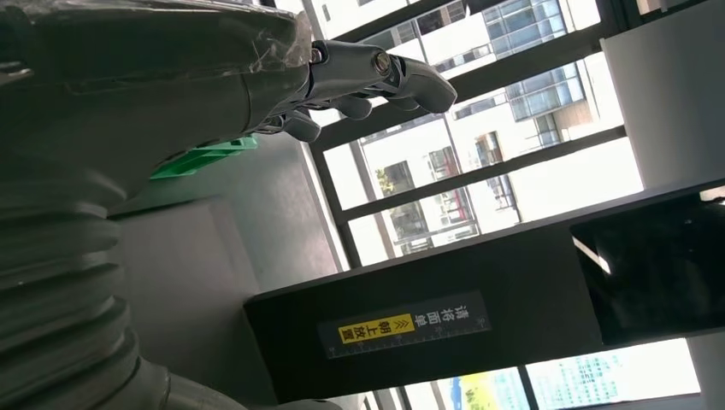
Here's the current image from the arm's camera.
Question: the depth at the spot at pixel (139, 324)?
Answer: Looks like 31.8 centimeters.

